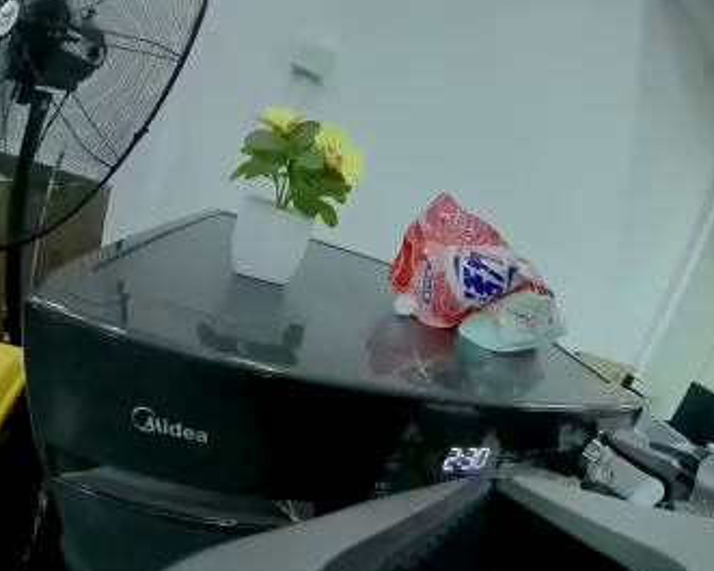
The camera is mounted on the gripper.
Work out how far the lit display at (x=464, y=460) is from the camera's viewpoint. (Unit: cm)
21.5 cm
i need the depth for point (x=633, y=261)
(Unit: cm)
112.9 cm
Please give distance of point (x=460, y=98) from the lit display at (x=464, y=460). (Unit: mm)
961 mm
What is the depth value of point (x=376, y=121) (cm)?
86.5 cm
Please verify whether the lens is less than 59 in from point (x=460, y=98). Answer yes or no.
yes
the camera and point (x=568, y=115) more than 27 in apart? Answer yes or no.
yes
